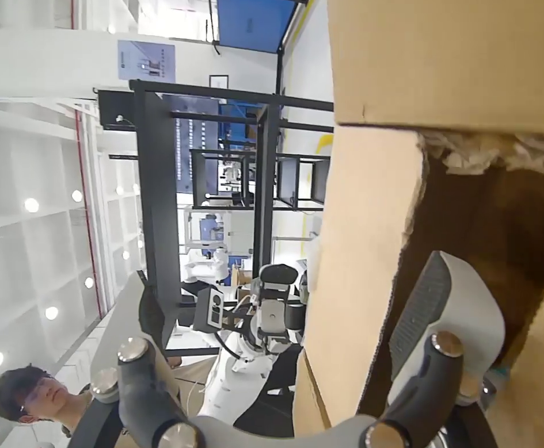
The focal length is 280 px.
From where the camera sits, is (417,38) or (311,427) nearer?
(417,38)

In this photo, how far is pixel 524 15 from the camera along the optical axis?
0.064m

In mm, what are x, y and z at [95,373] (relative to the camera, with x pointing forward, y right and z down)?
(82, -52, 45)

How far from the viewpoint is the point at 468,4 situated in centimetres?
8.0

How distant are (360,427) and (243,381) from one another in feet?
1.830

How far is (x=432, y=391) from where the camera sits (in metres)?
0.060

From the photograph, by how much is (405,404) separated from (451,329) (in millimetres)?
26

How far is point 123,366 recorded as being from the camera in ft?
0.250

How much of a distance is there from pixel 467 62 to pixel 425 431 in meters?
0.107

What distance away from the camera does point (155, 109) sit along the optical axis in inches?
32.90

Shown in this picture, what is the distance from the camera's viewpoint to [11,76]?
3.100 meters

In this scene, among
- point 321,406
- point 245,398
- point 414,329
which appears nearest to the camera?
point 414,329

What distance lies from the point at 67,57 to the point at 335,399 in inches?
165.32

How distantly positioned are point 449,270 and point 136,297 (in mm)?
107

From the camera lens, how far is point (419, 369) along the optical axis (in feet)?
0.216

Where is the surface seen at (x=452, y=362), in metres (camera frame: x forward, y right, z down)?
(0.063, 0.045, 0.035)

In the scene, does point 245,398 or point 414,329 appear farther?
point 245,398

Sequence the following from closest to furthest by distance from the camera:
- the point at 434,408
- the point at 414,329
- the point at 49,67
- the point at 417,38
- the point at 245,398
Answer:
1. the point at 434,408
2. the point at 414,329
3. the point at 417,38
4. the point at 245,398
5. the point at 49,67

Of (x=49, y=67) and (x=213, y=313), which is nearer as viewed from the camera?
(x=213, y=313)

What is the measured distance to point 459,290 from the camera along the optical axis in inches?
2.97

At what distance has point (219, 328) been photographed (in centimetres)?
43.3

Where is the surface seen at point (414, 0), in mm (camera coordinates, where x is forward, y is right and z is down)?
(104, 56, -88)

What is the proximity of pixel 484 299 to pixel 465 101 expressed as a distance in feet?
0.212
